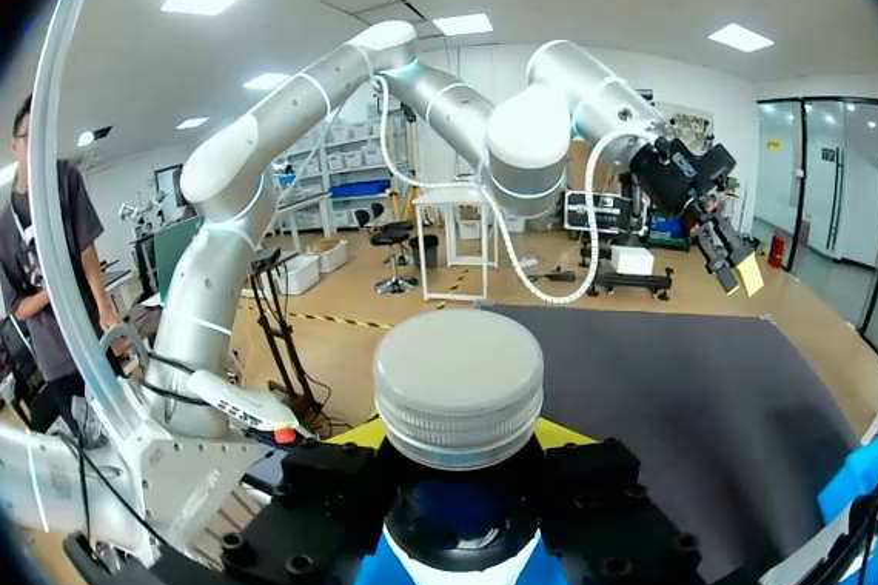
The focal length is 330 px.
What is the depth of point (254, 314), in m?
2.23
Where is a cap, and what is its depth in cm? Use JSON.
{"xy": [459, 384], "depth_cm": 7.3}
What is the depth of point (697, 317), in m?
0.55
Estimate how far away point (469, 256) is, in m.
3.03
